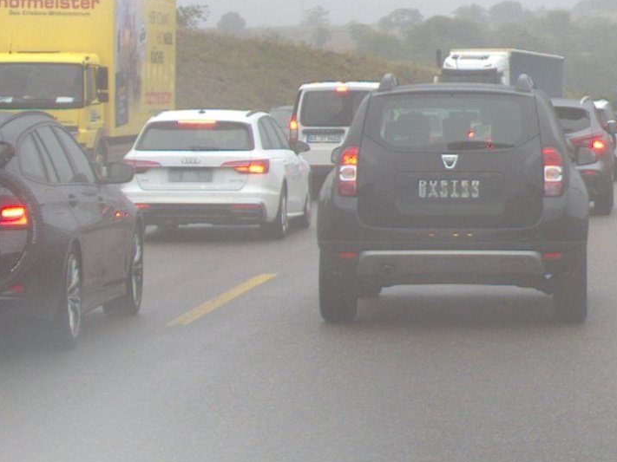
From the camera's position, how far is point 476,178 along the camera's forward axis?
62.3 ft

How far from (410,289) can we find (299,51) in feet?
5.53

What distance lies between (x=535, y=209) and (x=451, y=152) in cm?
65

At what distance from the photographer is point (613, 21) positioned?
1592 cm

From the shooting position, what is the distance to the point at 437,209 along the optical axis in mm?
18863

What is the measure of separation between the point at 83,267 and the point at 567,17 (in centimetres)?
390

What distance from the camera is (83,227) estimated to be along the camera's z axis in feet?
53.7

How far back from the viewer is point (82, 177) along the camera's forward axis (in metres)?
16.4

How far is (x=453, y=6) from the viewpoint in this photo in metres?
19.0

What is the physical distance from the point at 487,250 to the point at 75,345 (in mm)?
3700

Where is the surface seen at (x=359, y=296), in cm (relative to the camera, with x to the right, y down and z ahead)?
(33, 42, 1911)

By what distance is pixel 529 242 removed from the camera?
18936 mm

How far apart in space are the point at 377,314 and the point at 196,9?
3790 mm

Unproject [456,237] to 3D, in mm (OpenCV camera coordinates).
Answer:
(942, 38, 18915)

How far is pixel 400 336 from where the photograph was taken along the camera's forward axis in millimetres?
18974

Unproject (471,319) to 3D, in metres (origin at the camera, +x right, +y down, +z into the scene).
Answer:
(1.04, 0.56, 18.99)

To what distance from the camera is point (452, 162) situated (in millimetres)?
18959
